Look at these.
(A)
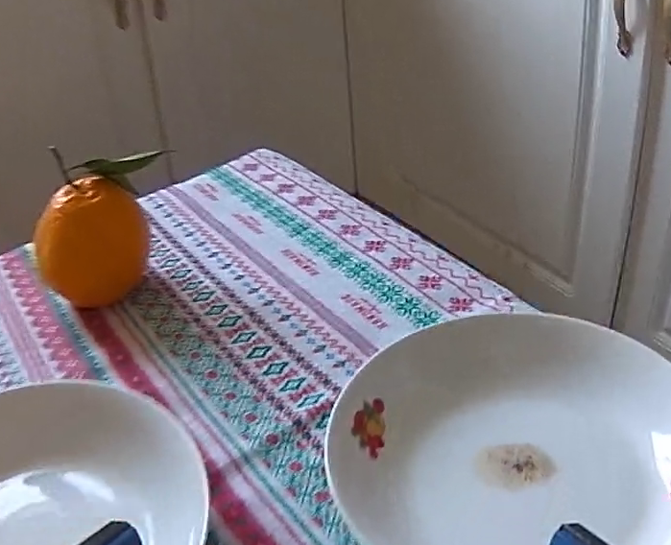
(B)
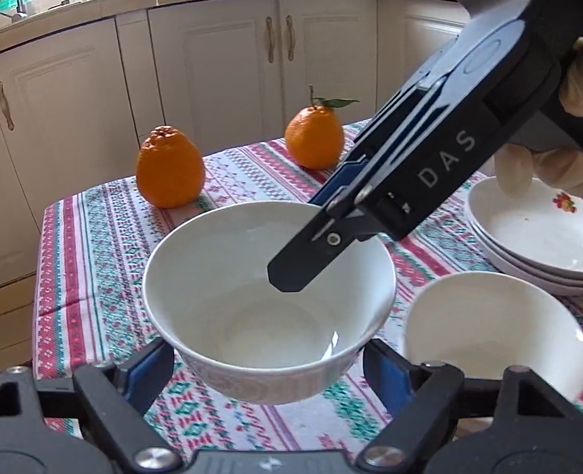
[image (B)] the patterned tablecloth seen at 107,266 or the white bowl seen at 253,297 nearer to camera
white bowl
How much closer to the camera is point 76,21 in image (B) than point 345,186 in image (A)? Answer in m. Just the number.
0.711
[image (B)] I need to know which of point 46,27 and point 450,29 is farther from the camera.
point 450,29
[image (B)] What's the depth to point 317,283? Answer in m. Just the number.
0.192
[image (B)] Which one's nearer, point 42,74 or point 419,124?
point 419,124
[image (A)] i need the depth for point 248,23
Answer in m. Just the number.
1.175
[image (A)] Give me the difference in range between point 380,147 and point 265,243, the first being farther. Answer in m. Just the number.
0.840
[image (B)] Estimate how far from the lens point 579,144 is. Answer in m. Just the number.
0.133
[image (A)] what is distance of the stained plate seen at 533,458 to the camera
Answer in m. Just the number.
0.319
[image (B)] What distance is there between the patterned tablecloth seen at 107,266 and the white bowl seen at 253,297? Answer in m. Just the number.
0.224
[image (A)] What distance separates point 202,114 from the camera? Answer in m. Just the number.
1.207
